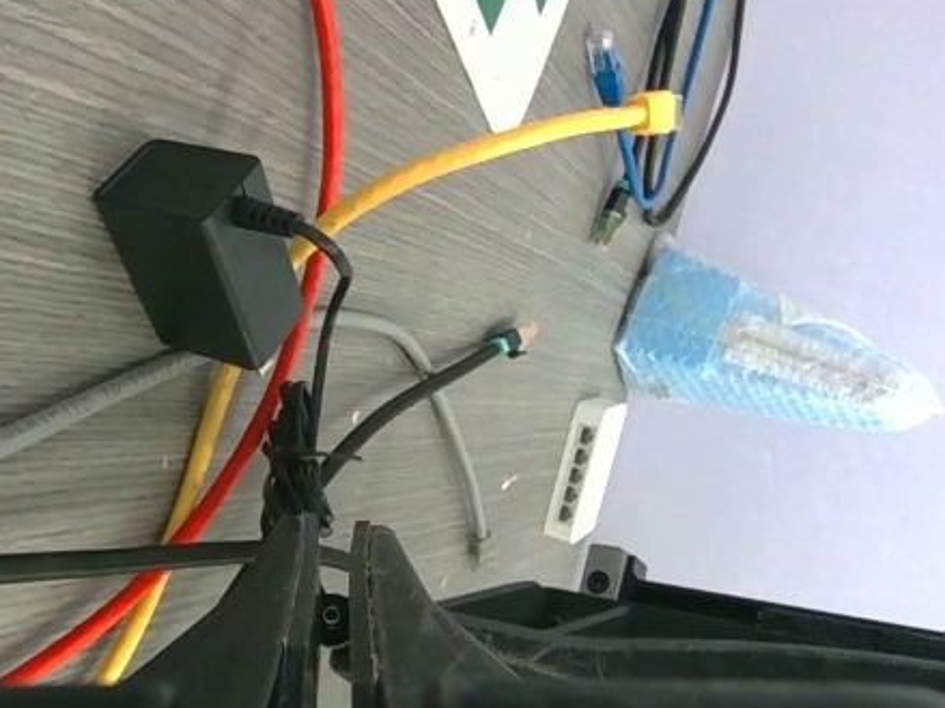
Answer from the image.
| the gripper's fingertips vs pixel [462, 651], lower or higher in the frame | higher |
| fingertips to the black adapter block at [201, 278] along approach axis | 8.5 centimetres |
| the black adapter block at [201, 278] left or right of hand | left |
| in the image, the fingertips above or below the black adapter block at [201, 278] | below |
